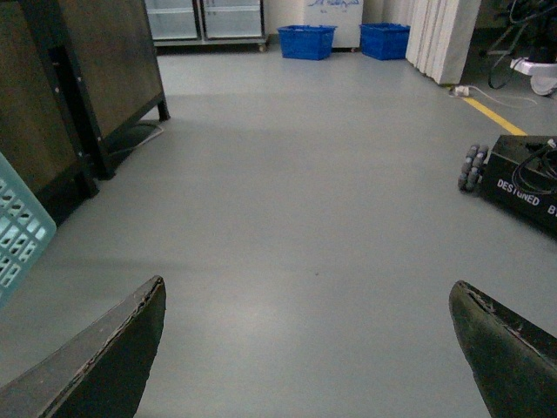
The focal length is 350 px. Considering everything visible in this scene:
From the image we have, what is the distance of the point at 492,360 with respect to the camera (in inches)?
3.20

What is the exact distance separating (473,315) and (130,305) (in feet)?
0.278

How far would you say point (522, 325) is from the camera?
77 mm

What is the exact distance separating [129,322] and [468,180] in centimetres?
123.8

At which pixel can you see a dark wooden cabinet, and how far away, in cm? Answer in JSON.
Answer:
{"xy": [79, 79], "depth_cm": 107.5}

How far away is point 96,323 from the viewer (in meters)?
0.077

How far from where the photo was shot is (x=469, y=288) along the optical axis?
0.091 meters

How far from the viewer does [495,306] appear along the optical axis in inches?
3.31

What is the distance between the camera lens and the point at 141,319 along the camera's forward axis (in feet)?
0.268

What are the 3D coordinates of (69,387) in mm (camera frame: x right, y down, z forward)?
(-37, 31, 61)

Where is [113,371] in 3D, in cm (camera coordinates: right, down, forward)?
(-3.5, 3.3, 7.2)

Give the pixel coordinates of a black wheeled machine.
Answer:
(522, 182)

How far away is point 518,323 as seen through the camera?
0.078m

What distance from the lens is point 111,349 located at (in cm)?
7.1
